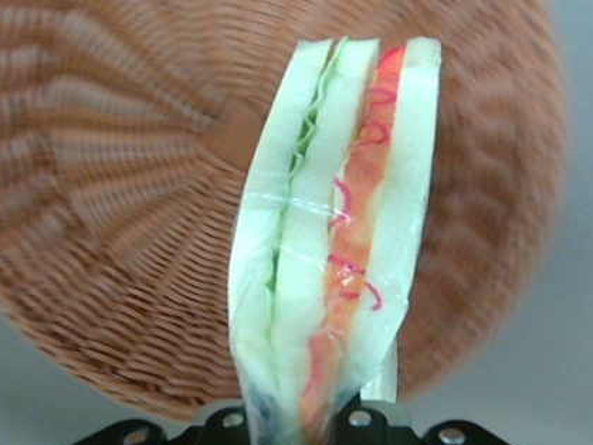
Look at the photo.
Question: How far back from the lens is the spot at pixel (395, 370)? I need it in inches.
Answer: 6.4

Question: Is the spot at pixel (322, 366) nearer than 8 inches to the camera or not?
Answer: yep

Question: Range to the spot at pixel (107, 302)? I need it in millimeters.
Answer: 315

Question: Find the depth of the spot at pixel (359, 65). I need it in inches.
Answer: 6.5

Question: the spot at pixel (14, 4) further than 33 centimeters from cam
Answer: nope

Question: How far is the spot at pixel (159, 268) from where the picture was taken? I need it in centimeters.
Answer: 31.8

